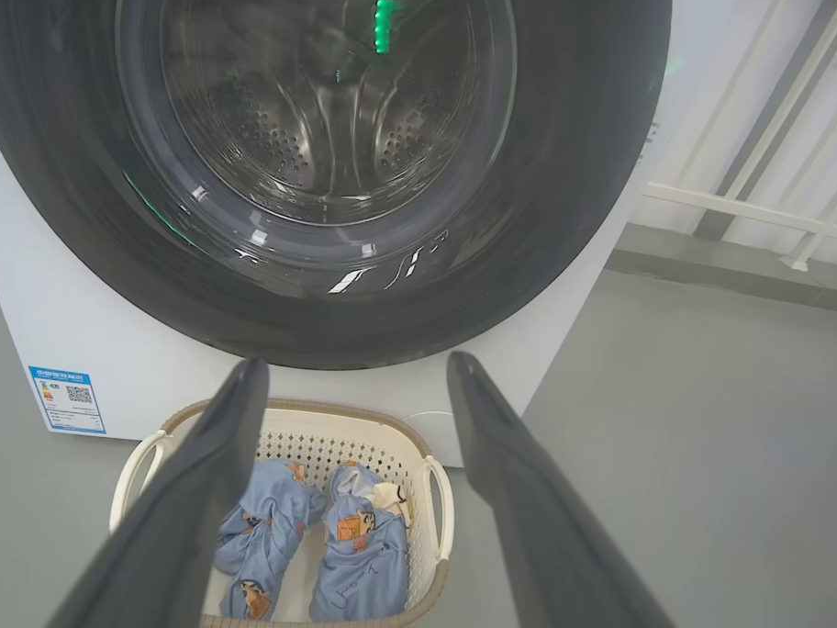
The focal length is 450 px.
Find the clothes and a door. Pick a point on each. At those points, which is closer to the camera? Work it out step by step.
Clothes: pixel (352, 555), depth ≈ 42.9 cm
Door: pixel (572, 168), depth ≈ 34.3 cm
Compare the depths: 34.3 < 42.9
Closer to the camera: door
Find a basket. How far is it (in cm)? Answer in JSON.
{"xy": [426, 464], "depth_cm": 47.0}
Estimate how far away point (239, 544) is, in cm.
44.5
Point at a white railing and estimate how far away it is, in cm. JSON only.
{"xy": [794, 216], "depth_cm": 121.3}
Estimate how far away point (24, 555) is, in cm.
44.6
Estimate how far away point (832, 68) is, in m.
1.006
